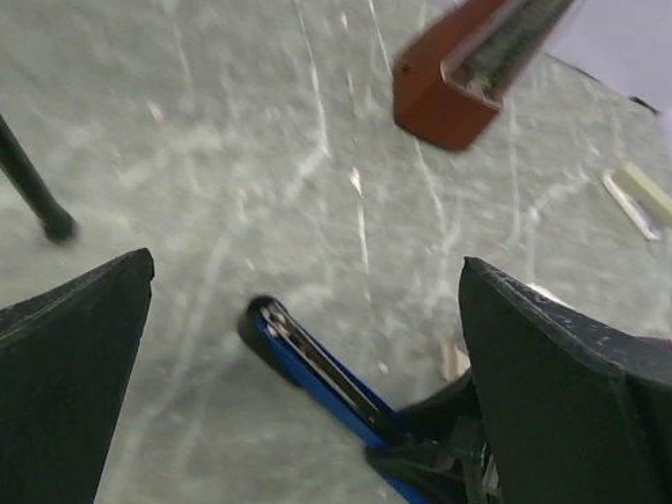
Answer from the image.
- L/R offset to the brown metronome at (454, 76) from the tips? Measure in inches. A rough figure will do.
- Right: 5 inches.
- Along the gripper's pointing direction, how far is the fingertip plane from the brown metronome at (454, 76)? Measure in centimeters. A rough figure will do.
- 32 centimeters.
